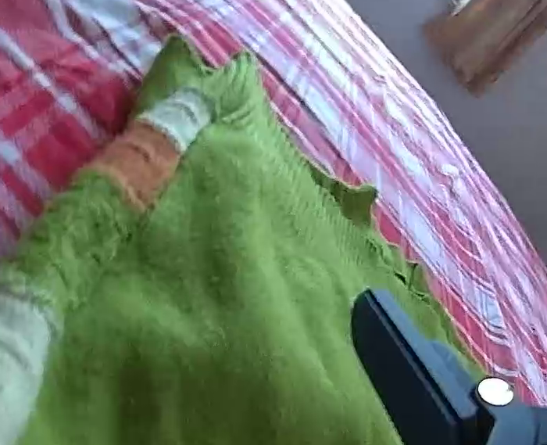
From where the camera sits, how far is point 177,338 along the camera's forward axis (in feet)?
0.404

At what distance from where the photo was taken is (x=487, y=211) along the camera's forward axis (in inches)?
36.72

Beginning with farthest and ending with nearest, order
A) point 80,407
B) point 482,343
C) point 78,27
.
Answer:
point 482,343, point 78,27, point 80,407

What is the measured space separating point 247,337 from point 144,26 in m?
0.186

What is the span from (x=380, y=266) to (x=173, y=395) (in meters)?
0.223

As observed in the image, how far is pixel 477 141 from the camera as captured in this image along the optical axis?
7.018 ft

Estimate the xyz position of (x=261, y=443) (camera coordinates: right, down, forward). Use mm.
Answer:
(-1, 64, 129)

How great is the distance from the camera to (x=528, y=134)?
2.059 meters

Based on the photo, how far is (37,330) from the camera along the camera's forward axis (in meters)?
0.090

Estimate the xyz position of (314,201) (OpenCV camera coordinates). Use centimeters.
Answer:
(2.2, -1.1, 25.8)

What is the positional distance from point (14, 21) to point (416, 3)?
82.18 inches

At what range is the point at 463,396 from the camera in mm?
83

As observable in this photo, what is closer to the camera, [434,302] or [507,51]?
[434,302]

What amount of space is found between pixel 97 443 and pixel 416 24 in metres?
2.179

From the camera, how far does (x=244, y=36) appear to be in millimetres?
371

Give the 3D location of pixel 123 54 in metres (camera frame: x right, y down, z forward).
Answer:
(-0.070, -0.080, 0.210)

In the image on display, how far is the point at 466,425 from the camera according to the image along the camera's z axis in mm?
77

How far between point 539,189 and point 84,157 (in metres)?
2.478

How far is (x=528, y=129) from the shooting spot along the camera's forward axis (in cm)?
204.5

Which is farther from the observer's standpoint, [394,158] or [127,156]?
[394,158]

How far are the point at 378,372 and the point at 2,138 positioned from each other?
13.0 cm

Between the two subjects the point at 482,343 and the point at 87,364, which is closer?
the point at 87,364

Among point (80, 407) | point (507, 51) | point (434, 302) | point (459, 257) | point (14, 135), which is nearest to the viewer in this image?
point (80, 407)
